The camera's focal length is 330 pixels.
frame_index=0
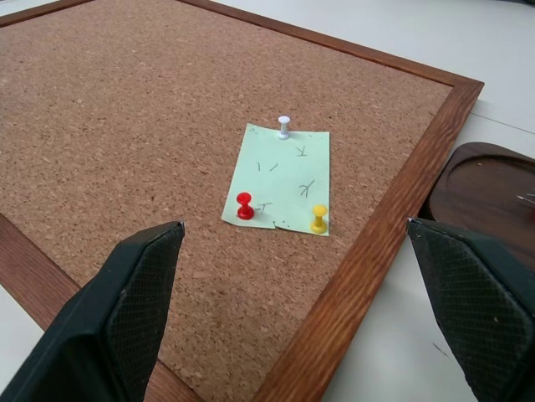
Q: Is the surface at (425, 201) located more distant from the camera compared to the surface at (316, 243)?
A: yes
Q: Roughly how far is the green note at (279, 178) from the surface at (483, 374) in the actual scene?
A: 4.8 inches
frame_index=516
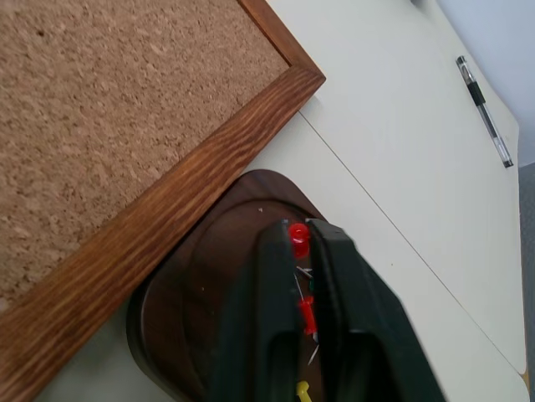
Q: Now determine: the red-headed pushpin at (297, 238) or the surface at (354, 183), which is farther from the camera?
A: the surface at (354, 183)
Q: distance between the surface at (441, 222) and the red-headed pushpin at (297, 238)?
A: 8.2 inches
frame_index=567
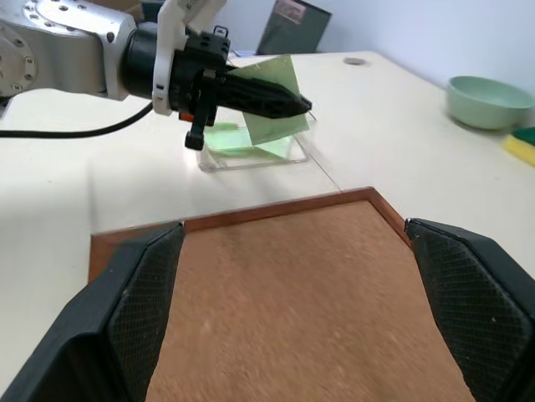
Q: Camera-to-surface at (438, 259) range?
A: 3.3 inches
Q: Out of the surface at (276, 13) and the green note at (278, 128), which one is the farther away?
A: the surface at (276, 13)
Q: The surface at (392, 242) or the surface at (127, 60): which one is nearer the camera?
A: the surface at (127, 60)
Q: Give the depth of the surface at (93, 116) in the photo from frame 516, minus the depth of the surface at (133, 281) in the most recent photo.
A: 1.4 inches
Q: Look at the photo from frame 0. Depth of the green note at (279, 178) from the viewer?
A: 6.9 inches
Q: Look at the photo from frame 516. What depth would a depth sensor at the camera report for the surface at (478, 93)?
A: 16.3 inches
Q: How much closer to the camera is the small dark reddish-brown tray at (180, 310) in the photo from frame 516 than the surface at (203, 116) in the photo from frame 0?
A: 4.2 inches
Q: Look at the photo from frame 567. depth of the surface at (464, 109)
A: 21.3 inches
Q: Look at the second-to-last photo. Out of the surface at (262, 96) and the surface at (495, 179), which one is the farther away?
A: the surface at (495, 179)
